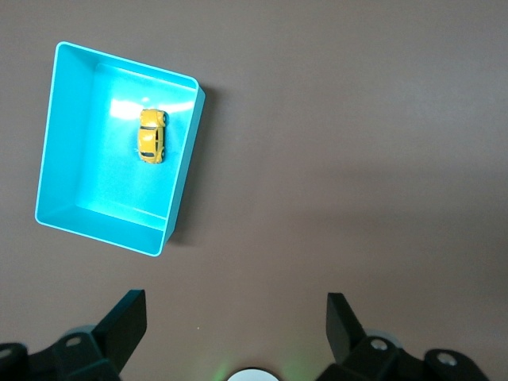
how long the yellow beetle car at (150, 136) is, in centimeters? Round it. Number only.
10
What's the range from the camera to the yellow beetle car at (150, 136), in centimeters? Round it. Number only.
58
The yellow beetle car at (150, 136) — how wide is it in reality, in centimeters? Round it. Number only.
5
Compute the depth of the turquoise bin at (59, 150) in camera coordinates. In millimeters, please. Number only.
567
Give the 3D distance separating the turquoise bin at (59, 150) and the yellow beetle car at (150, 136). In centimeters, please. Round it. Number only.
17
